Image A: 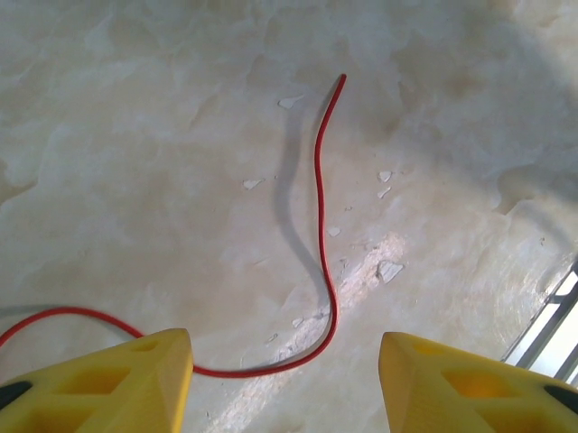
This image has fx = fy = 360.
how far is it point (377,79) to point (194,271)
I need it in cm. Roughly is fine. Straight line: 16 centimeters.
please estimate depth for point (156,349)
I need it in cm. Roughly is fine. The camera is 8 centimeters from point (156,349).
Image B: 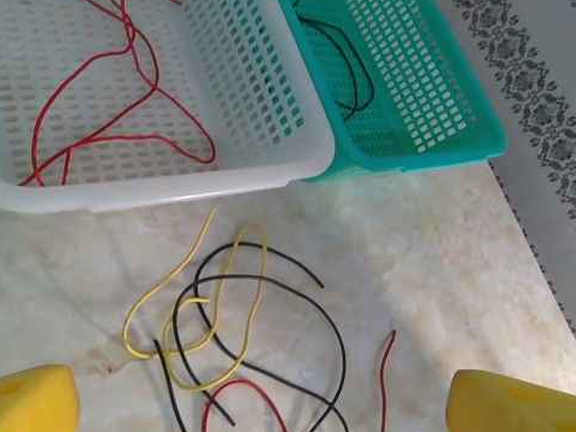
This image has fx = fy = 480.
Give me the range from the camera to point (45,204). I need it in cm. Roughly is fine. About 24 centimeters from the camera.
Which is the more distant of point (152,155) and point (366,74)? Looks like point (366,74).
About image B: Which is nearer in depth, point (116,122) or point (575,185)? Point (116,122) is the nearer one.
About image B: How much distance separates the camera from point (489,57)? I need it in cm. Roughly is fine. The camera is 77 centimeters from point (489,57).
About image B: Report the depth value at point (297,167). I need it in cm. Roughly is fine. 35 centimeters from the camera.
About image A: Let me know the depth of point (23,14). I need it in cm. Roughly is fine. It's 17 centimeters away.
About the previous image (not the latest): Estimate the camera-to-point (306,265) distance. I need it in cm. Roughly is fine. About 20 centimeters from the camera.
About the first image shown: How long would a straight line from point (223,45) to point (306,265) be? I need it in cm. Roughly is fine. They're about 13 centimeters apart.
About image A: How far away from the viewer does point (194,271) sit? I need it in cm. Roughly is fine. It's 19 centimeters away.
